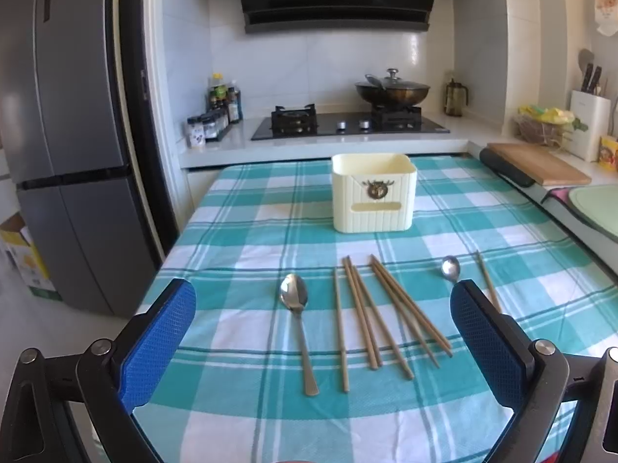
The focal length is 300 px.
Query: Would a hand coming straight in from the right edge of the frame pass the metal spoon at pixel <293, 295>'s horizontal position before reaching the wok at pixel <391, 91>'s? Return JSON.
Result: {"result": "no"}
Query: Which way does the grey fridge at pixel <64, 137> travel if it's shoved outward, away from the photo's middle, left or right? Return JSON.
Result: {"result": "left"}
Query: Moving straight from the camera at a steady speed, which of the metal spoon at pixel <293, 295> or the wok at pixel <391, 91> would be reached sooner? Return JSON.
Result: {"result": "the metal spoon"}
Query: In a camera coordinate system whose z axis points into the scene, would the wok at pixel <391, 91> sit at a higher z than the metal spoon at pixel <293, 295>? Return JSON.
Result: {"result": "yes"}
